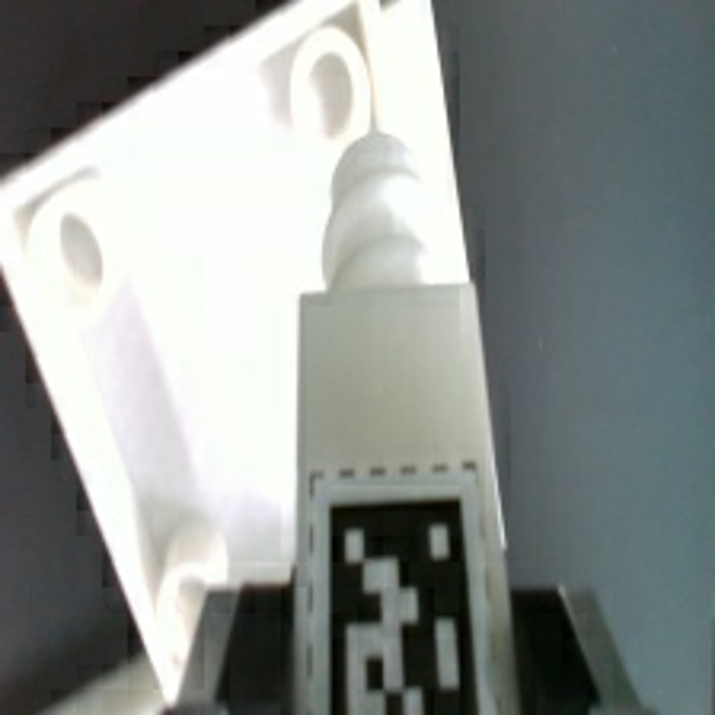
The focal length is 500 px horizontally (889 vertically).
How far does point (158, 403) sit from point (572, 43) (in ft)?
0.71

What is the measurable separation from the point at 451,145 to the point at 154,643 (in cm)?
19.8

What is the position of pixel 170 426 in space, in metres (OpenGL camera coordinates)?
(-0.092, -0.020, -0.242)

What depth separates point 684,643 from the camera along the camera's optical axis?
331 mm

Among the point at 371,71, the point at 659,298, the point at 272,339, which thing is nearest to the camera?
the point at 371,71

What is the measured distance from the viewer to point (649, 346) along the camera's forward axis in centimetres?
27.8

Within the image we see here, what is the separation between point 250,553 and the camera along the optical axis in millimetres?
264

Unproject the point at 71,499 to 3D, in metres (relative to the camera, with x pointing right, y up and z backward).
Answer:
(-0.140, -0.040, -0.244)

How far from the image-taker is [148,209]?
22.0 cm

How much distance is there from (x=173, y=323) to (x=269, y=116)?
0.07 metres

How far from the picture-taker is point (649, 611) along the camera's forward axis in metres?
0.32

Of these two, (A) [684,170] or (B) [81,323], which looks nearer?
(B) [81,323]

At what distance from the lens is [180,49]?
21.0 centimetres

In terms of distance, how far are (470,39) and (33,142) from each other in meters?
0.19

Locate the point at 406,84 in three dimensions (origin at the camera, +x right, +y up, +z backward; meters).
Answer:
(0.018, 0.061, -0.205)

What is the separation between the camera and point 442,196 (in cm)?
21.5

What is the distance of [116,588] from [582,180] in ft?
0.86

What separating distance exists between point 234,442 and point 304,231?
0.07 meters

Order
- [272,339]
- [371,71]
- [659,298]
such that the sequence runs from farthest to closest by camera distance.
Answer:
[659,298] → [272,339] → [371,71]

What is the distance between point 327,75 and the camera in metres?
0.20

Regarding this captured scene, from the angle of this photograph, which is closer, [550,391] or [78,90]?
[78,90]

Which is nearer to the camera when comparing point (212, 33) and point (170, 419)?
point (212, 33)

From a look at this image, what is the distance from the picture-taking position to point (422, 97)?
205 millimetres
